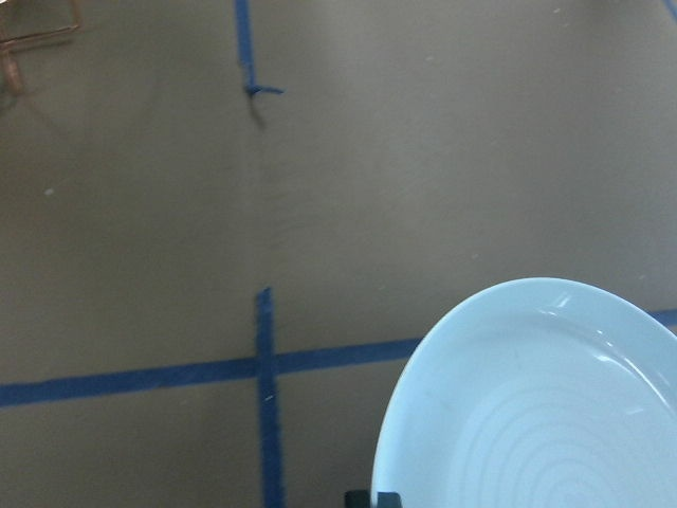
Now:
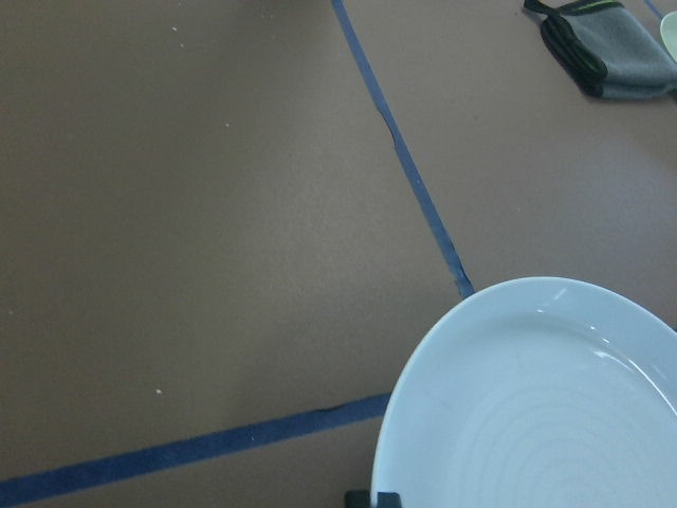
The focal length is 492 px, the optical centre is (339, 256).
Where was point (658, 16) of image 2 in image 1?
out of view
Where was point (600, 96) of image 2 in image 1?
out of view
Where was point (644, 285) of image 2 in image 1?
out of view
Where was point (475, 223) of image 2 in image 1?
out of view
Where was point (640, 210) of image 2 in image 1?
out of view
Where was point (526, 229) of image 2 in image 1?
out of view
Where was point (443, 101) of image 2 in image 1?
out of view
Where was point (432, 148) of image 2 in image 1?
out of view
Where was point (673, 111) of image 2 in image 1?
out of view
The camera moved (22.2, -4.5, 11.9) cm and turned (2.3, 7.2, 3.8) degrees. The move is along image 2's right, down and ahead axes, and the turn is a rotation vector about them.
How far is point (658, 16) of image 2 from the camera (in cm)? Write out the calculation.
Same point in image 1: out of view, so can't triangulate
Depth by eye ≈ 54.6 cm
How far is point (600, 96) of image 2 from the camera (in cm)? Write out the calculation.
Same point in image 1: out of view, so can't triangulate
Depth by eye ≈ 42.1 cm
